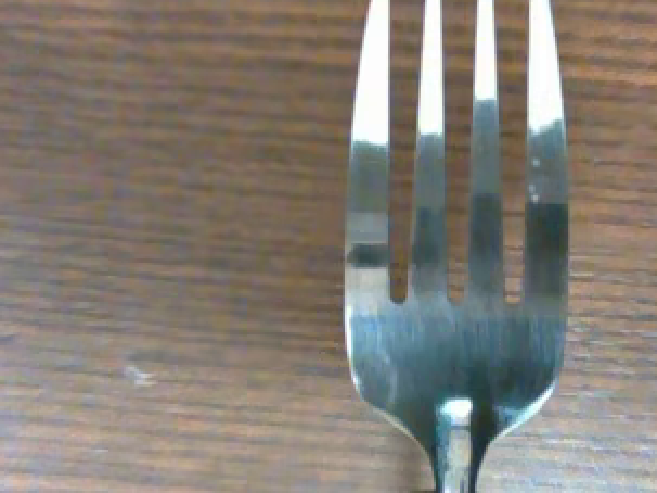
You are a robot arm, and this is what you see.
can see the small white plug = no
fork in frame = yes
